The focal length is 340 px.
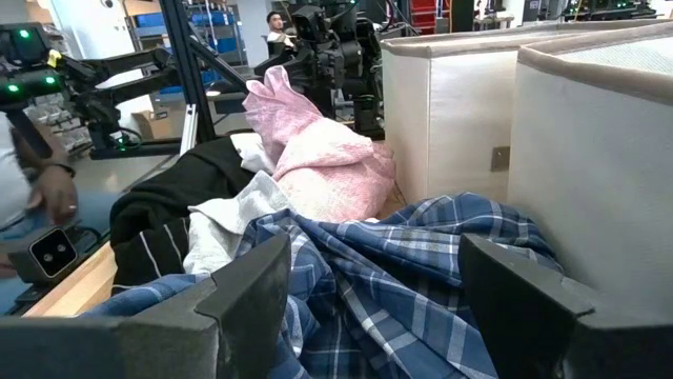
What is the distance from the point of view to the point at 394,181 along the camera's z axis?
1.560 ft

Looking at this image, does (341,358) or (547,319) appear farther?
(341,358)

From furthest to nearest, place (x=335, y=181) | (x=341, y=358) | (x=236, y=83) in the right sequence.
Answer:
1. (x=236, y=83)
2. (x=335, y=181)
3. (x=341, y=358)

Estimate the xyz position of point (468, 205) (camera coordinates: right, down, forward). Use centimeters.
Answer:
(11.6, 1.3, 30.4)

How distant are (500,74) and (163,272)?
0.36m

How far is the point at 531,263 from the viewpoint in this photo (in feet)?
0.27

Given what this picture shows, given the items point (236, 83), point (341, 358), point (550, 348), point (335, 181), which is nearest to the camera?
point (550, 348)

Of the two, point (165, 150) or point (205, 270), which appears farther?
point (165, 150)

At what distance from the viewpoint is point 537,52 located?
248 millimetres

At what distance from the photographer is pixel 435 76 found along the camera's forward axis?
0.31 meters

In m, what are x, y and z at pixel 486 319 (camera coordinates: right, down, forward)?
(0.038, 0.033, 0.088)

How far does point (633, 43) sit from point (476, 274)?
1.104 feet

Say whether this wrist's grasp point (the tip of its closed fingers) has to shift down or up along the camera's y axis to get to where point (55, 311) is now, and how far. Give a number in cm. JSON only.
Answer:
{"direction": "down", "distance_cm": 10.2}

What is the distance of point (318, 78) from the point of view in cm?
55.3

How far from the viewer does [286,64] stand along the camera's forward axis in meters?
0.55

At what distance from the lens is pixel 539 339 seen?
0.223ft

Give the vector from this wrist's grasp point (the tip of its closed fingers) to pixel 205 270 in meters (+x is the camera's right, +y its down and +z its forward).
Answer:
(-0.128, 0.051, 0.186)

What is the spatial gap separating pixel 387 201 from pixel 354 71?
1.000ft

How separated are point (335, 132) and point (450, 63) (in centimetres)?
17.3

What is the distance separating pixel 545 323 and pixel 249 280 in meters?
0.06

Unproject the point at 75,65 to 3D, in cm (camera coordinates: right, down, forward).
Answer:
(-57.1, -27.0, 72.5)

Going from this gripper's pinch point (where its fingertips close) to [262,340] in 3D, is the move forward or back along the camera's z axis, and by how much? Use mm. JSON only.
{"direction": "back", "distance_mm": 29}

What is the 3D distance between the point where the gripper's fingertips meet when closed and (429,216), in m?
0.22

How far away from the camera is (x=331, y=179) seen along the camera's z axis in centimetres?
40.5

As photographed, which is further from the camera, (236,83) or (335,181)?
(236,83)

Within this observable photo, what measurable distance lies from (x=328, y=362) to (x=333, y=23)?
53.9cm

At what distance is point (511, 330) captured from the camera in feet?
0.25
